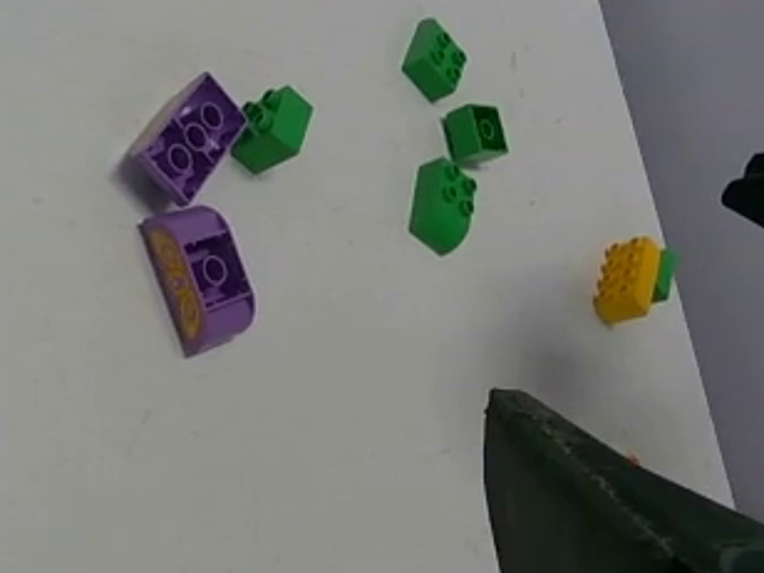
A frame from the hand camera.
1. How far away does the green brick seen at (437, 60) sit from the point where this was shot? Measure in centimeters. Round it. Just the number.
60
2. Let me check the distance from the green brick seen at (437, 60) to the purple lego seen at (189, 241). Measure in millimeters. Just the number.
252
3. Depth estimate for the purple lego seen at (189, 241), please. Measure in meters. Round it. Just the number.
0.42
